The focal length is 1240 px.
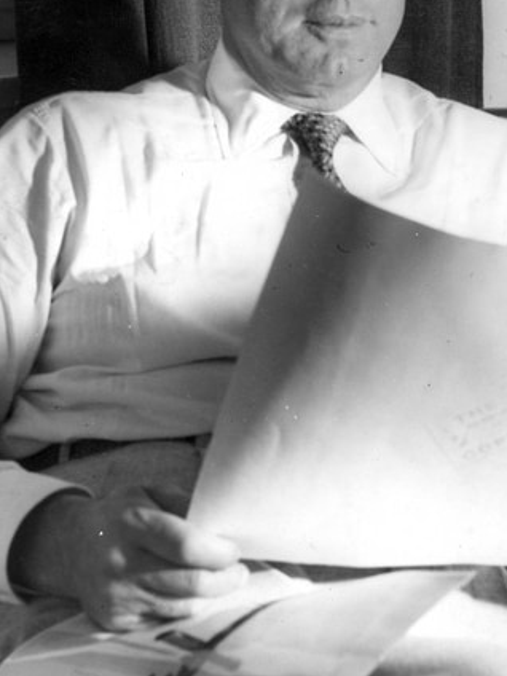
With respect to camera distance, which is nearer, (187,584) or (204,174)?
(187,584)

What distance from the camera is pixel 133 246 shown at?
1026 millimetres

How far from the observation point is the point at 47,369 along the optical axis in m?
1.02

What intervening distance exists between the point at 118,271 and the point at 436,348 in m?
0.34

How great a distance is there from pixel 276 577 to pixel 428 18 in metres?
0.49

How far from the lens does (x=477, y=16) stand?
106 centimetres

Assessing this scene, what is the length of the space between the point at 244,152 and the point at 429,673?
1.49 feet

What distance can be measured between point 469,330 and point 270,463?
15cm

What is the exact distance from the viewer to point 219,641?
2.72ft

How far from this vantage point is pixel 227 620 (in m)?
0.84

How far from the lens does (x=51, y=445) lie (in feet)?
3.37

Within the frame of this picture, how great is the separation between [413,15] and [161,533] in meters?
0.49

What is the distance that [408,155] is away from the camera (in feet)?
3.43

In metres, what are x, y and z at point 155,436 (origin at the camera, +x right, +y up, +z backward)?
(-0.08, -0.08, -1.02)

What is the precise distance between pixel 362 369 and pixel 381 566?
16 cm

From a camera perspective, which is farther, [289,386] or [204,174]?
[204,174]

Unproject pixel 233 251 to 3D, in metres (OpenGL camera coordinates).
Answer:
(-0.02, 0.07, -1.03)

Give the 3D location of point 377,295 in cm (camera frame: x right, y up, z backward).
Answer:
(7, 3, -75)

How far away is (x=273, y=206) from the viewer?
3.39 feet

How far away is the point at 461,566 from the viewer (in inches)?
34.9
